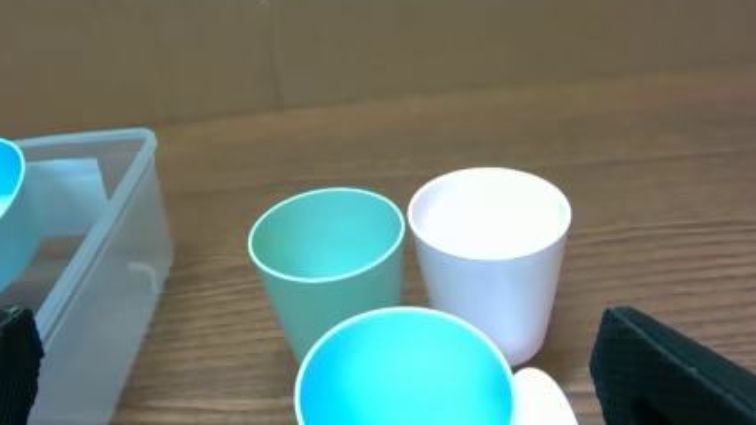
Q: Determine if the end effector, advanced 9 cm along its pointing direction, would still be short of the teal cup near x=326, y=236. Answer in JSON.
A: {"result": true}
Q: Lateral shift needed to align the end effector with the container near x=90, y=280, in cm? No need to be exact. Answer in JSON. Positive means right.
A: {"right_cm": -11}
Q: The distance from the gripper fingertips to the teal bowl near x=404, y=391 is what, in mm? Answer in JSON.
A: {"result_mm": 171}
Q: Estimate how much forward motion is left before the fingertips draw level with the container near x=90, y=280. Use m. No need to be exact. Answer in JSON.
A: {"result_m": 0.15}
